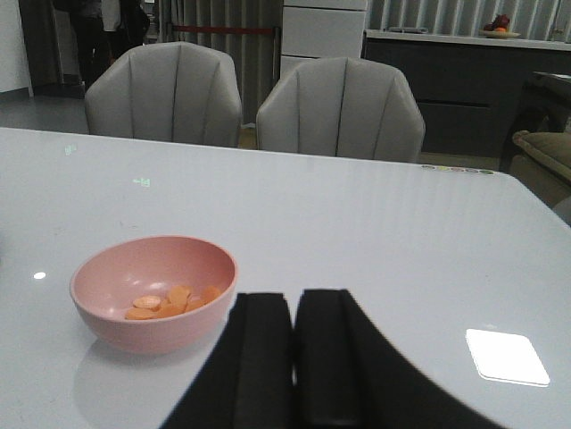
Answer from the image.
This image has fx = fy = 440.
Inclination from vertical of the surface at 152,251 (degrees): 36
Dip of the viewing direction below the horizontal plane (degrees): 25
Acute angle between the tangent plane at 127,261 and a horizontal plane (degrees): 58
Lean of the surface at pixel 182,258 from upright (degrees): 25
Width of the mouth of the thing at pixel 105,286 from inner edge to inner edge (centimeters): 12
